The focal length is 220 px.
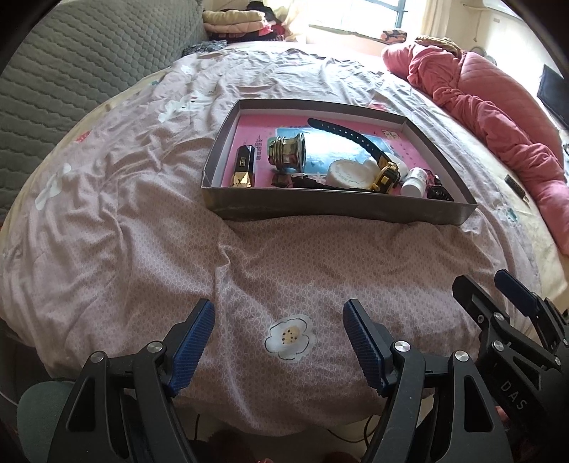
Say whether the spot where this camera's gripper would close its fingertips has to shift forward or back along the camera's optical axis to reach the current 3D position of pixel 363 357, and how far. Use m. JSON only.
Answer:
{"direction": "back", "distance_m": 0.047}

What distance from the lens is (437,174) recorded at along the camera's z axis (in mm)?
247

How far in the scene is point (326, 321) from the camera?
0.149 m

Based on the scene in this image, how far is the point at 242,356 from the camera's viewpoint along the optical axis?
0.134m

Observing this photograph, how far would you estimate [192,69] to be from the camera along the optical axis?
52.7cm

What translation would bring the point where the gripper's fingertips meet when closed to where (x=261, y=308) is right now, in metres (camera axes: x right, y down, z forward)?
(-0.014, 0.010, 0.020)

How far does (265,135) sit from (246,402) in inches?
11.88

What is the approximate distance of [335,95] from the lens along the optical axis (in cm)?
40.3

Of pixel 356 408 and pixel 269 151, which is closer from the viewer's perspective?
pixel 356 408

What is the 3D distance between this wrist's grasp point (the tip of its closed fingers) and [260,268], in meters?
0.044

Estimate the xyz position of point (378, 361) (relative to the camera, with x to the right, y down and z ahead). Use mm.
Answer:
(37, 44, 68)

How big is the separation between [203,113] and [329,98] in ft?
0.856

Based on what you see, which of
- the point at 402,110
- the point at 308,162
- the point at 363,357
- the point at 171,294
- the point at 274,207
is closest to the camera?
the point at 363,357

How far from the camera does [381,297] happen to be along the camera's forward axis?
159mm

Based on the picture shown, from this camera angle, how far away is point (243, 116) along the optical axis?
0.306 m

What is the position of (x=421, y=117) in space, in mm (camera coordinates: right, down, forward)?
(357, -319, 401)

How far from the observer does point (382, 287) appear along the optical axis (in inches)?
6.49

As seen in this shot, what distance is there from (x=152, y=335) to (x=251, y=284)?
0.089m

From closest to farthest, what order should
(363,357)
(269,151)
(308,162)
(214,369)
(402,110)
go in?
(363,357) < (214,369) < (269,151) < (308,162) < (402,110)

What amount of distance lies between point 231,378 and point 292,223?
0.133m

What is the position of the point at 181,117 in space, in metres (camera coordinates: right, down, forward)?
(-0.173, -0.222, 0.310)

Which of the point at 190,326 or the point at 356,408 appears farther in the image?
the point at 356,408

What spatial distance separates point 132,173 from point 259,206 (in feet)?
0.626

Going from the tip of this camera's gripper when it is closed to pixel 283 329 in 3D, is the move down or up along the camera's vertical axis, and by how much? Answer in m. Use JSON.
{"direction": "down", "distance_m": 0.024}

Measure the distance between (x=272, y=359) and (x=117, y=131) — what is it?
44.7cm

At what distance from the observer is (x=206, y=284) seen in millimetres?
155
